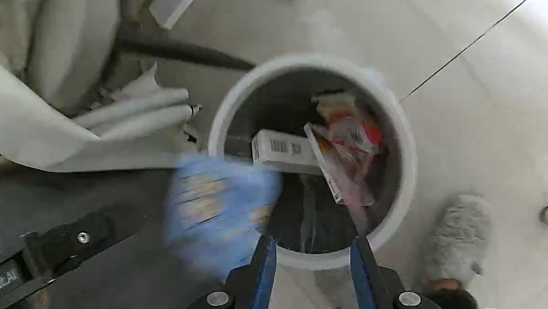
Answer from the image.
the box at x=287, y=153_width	5cm
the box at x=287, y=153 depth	39cm
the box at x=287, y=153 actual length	10cm
